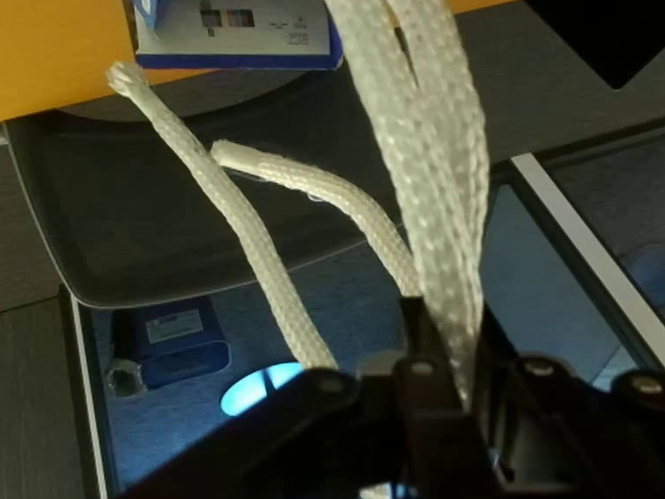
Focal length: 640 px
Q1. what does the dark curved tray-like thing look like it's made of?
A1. Probably black plastic

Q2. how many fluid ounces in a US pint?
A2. 16 fluid ounces

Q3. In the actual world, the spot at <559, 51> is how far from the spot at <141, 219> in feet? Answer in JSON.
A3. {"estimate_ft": 7}

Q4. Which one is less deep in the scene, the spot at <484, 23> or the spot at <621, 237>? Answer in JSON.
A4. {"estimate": "spot at <484, 23>"}

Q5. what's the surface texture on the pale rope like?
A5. It has a woven, braided texture all along its length.

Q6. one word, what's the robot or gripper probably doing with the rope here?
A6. Untying

